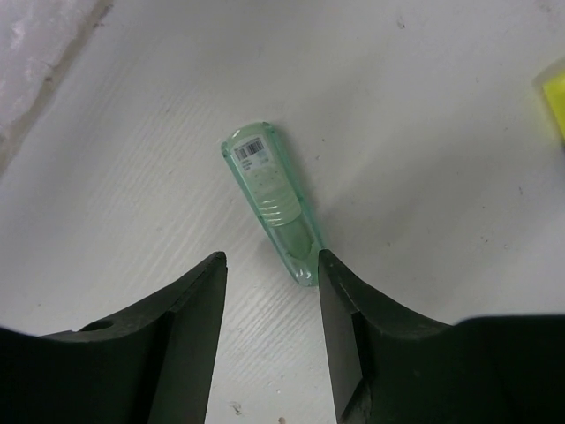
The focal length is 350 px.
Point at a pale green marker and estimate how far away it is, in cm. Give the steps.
Location: (270, 190)
Edges: (258, 218), (303, 193)
Apparent size = √((303 - 258)² + (218 - 193)²) = 51 px
True size ≈ 2.4 cm
Distance = focal length × true size / apparent size = 350 × 2.4 / 51 = 16.5 cm
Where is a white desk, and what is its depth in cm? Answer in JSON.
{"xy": [424, 132], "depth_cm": 16.6}
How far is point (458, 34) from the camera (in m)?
0.16
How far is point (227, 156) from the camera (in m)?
0.16
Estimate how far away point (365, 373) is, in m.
0.07
